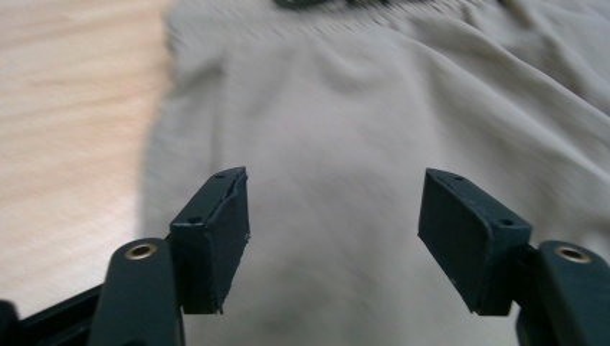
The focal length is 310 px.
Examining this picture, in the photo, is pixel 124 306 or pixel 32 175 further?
pixel 32 175

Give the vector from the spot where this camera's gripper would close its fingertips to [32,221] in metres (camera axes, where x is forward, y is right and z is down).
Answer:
(0.024, -0.131, 0.014)

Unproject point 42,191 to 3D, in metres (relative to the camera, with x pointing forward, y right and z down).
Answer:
(0.145, -0.123, 0.008)

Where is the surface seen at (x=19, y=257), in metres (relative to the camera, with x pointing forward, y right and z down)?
(0.129, -0.119, 0.035)

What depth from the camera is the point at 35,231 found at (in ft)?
0.444

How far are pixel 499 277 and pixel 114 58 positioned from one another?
0.225 meters

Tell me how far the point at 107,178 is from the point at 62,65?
92 millimetres

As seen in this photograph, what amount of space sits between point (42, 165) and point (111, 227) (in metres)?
0.053

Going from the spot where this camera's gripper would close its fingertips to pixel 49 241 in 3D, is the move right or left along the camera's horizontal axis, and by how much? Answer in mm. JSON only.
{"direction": "left", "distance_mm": 120}

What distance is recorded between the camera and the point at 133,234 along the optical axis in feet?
0.451

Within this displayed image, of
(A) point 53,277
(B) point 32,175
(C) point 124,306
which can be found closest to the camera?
(C) point 124,306

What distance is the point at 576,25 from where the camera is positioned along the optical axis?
0.231 meters

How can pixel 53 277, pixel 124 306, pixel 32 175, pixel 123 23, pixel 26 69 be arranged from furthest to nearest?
pixel 123 23
pixel 26 69
pixel 32 175
pixel 53 277
pixel 124 306

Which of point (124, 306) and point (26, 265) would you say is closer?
point (124, 306)

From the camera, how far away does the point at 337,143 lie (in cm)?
15.4

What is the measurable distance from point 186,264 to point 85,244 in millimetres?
95

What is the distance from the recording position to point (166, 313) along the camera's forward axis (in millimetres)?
50

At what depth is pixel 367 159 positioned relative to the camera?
14.7 centimetres

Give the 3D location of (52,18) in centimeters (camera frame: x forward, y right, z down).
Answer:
(21.0, -17.1, -10.5)

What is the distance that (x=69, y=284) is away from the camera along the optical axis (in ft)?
0.411

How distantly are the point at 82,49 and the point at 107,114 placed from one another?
6.1cm

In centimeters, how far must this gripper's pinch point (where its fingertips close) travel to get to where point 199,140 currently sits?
7.3

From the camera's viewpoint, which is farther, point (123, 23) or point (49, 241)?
point (123, 23)

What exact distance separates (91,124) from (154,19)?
0.312 ft

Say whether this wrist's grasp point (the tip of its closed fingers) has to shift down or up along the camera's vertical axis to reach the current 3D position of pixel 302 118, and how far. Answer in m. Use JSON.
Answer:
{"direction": "up", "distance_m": 0.036}

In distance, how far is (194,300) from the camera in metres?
0.069

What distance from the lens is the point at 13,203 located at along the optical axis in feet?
0.463
